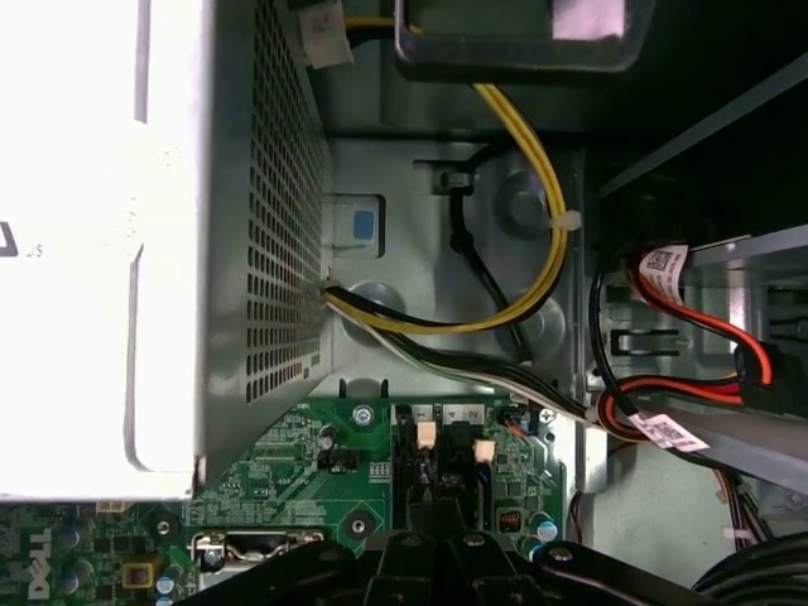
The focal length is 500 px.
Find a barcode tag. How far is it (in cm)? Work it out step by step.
Location: (660, 265)
Edge pixels: (660, 292), (664, 246)
Apparent span = √((664 - 660)² + (292 - 246)²) = 46 px
True span ≈ 1.4 cm
Depth = focal length × true span / apparent span = 500 × 1.4 / 46 = 15.2 cm
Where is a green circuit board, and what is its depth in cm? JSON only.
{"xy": [66, 554], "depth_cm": 19.1}
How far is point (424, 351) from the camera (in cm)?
19.3
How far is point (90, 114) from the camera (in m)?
0.06
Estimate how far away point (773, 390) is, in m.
0.13
